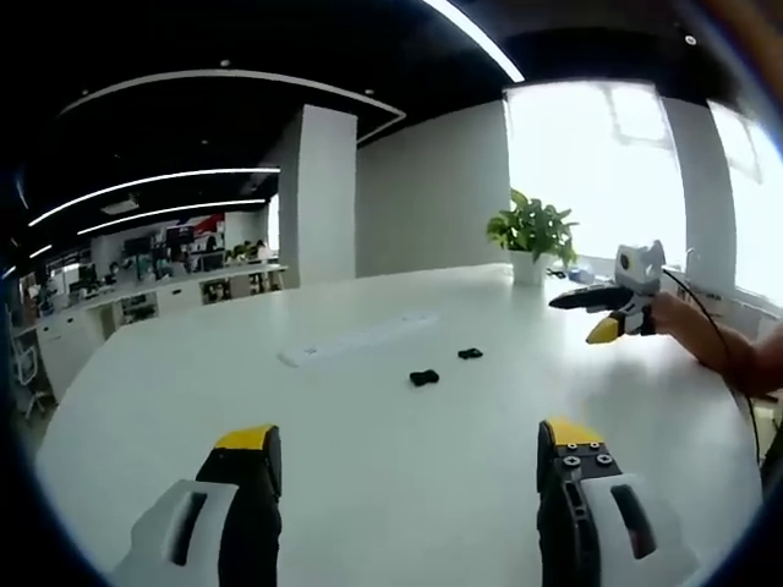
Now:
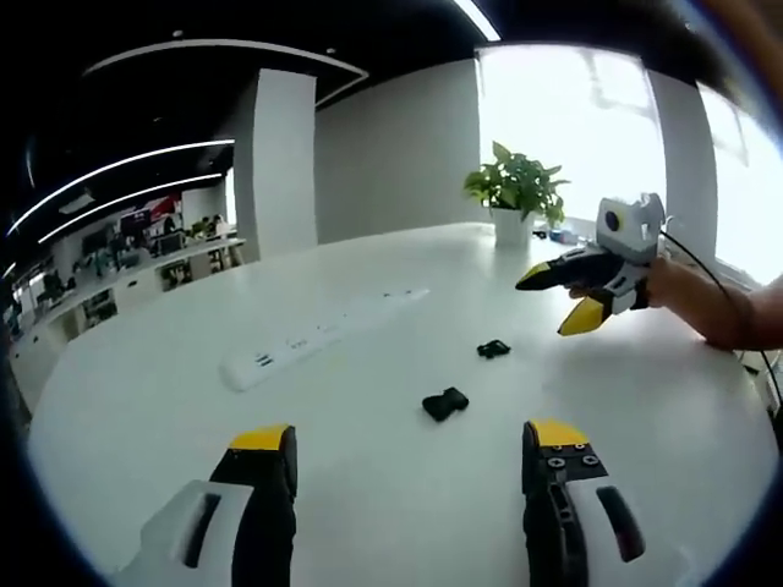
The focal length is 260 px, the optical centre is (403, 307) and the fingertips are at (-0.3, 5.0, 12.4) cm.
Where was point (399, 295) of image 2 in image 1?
[416, 319]
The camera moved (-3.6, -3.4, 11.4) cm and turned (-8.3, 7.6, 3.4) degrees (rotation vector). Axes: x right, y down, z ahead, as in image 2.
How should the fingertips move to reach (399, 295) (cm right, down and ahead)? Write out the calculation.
Match in image 1: (416, 319)
Lens distortion: small
Without the rotation = (416, 319) rotated by (8.3, -7.6, -3.4) degrees = (381, 281)
Shift in x = 381 - 399 = -18 px
Pixels from centre = 381 - 403 = -22 px
Depth = (focal length * move right - pixels from centre * move ahead) / shift = (260 * (-3.6) - (-22) * 11.4) / (-18) = (-936 - (-250.8)) / (-18) = -685.2 / (-18) = 38.1 cm
Right of the camera = (x - centre x) * depth / focal length = (399 - 403) * 38.1 / 260 = -0.6 cm
Down from the camera = (y - centre y) * depth / focal length = (295 - 307) * 38.1 / 260 = -1.8 cm
From the fingertips = (right, down, depth) - fingertips = (-0.6, -1.8, 38.1) - (-0.3, 5.0, 12.4) = (-0.3, -6.8, 25.7) cm
Between the fingers? no
